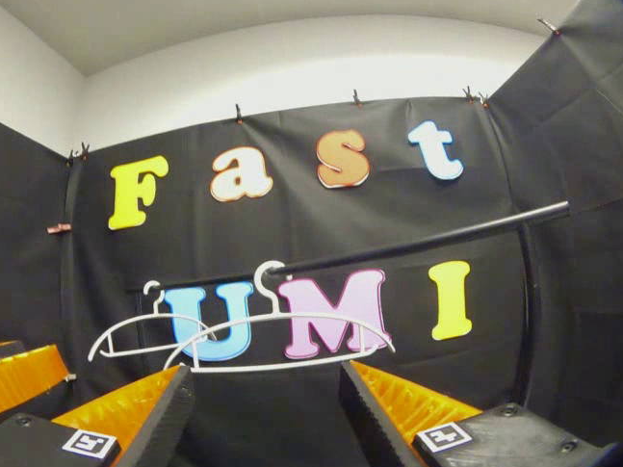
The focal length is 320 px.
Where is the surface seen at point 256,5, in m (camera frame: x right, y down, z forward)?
(-0.292, -1.814, 1.556)

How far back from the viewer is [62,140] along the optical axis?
1.414 metres

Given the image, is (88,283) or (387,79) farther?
(387,79)

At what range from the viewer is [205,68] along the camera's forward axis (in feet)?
5.333

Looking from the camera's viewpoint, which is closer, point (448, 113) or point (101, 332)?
point (101, 332)

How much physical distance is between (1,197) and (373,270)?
4.545 ft

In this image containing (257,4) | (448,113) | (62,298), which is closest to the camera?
(62,298)

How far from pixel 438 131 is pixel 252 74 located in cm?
115.7

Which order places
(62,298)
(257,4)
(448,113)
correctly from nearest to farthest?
(62,298)
(448,113)
(257,4)

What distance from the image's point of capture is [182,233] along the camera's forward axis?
3.259 feet

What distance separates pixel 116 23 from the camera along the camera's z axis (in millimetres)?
1312

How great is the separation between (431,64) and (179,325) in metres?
2.141

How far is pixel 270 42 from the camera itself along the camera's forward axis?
1680mm

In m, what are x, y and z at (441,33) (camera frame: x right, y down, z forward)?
(1.111, -1.725, 1.740)

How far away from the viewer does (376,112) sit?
1.138m

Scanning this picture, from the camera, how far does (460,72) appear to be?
1.599 m

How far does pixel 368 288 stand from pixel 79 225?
114.3cm

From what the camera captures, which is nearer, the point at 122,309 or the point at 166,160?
the point at 122,309

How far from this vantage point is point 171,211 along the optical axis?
1016 millimetres

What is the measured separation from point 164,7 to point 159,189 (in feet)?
5.324

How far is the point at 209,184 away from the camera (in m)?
1.046

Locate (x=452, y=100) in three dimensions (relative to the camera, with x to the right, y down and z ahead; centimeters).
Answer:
(66.4, -66.2, 116.5)

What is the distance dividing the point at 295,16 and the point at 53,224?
2.199 metres
